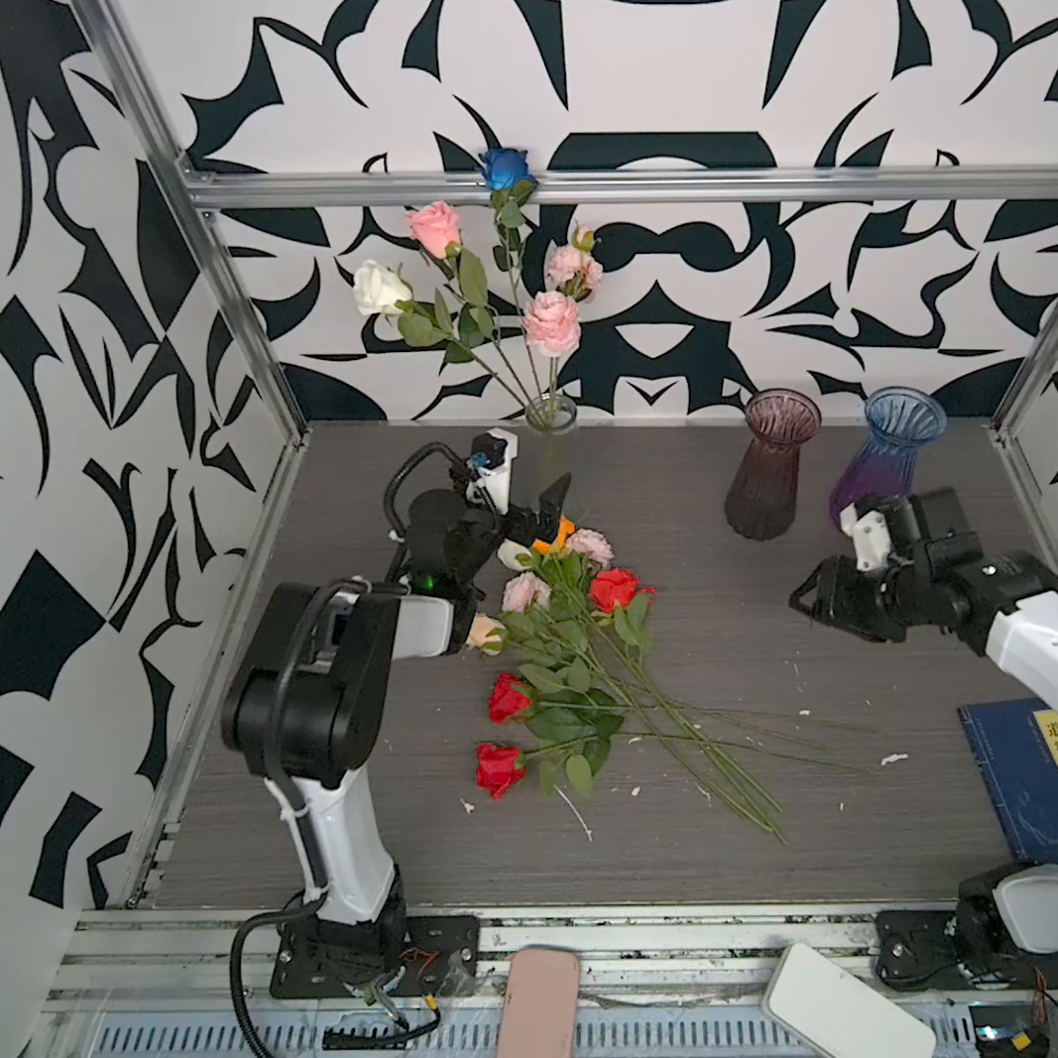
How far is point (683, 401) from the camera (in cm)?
127.0
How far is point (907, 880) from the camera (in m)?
0.806
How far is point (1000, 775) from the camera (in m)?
0.864
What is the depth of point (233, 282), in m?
1.055
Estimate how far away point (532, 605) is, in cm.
98.2
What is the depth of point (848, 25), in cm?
83.4
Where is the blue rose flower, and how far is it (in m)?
(508, 172), 0.884 m
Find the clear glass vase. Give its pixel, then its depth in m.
(549, 412), 0.999 m
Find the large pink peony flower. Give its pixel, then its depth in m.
(551, 319), 0.881 m
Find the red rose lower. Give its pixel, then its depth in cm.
(498, 767), 83.8 cm
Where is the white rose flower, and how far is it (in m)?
(379, 289), 0.766 m
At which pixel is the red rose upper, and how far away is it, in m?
(613, 590), 0.978 m
